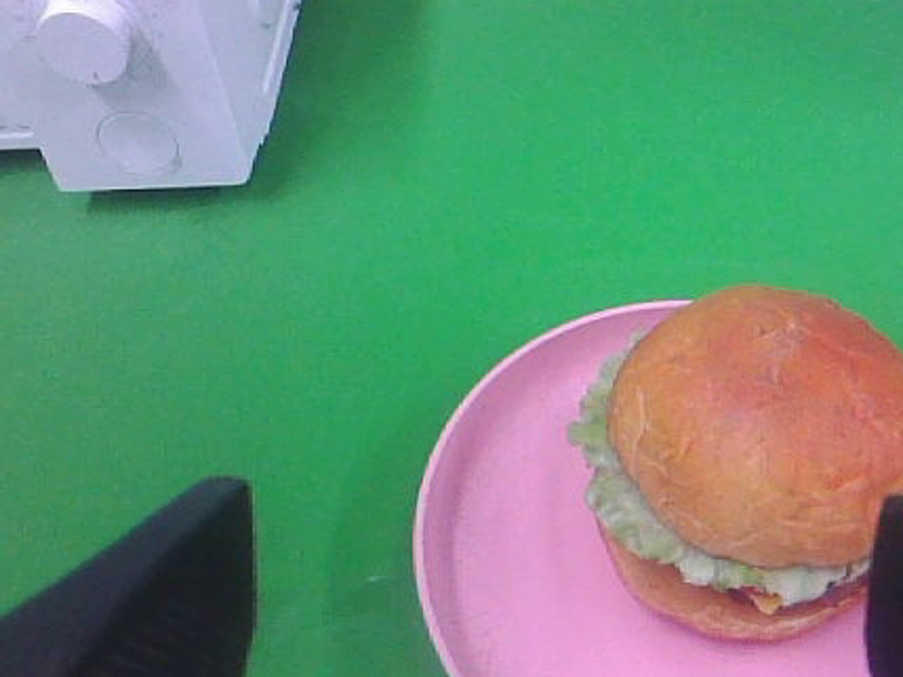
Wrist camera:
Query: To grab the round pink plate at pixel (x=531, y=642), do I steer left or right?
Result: left
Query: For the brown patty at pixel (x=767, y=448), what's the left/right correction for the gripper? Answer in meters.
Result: right by 0.061
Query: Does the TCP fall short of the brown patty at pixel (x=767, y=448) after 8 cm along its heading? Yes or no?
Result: Yes.
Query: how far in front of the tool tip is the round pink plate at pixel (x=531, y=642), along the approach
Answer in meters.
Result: 0.198
